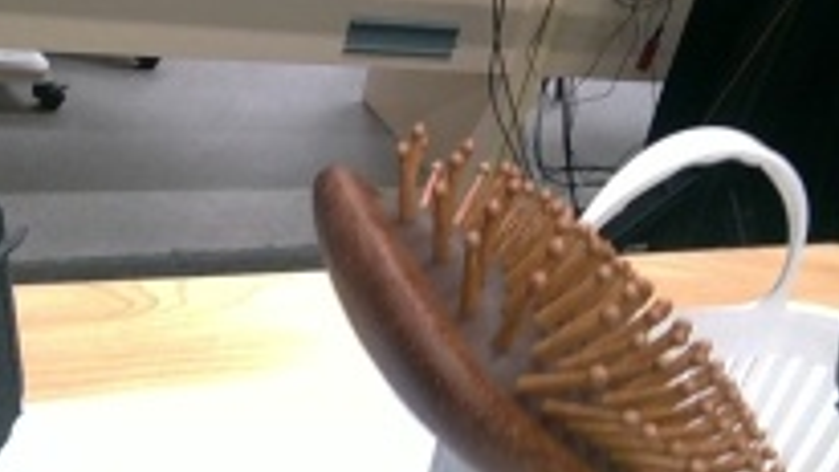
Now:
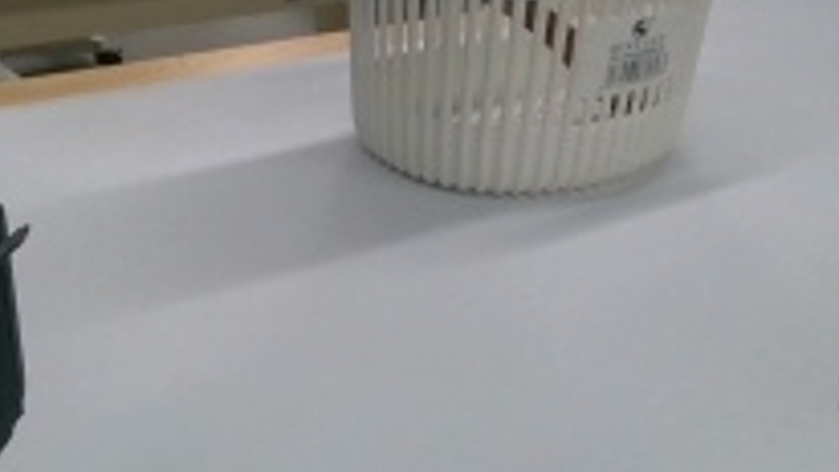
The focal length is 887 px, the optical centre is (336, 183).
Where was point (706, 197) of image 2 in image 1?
out of view
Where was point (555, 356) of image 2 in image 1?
out of view
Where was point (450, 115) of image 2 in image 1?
out of view
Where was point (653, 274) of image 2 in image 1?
out of view
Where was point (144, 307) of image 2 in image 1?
out of view
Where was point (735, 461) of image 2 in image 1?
out of view
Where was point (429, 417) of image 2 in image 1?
out of view
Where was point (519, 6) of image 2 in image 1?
out of view
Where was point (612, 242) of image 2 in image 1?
out of view
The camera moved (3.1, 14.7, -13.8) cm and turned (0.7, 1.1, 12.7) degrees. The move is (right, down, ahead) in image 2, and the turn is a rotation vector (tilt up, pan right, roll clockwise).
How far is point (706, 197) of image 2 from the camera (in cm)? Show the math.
Same point in image 1: out of view, so can't triangulate
Depth ≈ 35.6 cm
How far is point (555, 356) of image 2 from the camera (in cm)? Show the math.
Same point in image 1: out of view, so can't triangulate
Depth ≈ 26.2 cm
